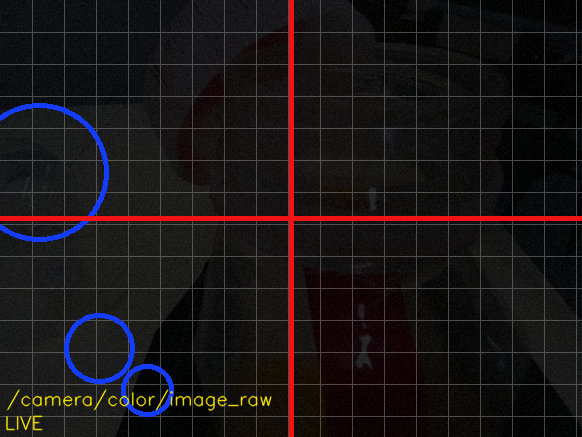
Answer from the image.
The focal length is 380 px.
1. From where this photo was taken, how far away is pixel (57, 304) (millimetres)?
244 millimeters
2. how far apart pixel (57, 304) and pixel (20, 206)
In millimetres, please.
80 millimeters
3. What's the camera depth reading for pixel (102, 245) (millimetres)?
285 millimeters
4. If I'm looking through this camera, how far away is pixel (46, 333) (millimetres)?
229 millimeters
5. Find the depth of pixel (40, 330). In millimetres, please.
230 millimeters
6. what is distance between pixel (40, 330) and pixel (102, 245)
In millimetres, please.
75 millimeters
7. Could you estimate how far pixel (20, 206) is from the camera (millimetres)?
266 millimeters
